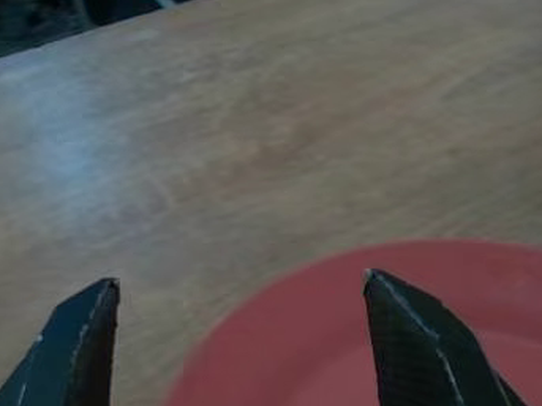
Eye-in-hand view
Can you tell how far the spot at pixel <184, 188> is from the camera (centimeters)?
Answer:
32.3 cm
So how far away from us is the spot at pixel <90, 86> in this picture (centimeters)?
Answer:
41.0 cm
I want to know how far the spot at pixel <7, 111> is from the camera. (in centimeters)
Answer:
38.9 cm
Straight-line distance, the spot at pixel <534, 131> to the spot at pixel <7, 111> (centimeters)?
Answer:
30.1 cm
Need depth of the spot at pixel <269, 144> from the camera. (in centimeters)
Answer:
35.2 cm
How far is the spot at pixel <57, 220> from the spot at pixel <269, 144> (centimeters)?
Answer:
11.9 cm
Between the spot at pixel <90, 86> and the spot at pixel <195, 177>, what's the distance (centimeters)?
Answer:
12.7 cm
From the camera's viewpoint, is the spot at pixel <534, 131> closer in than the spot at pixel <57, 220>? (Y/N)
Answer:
N
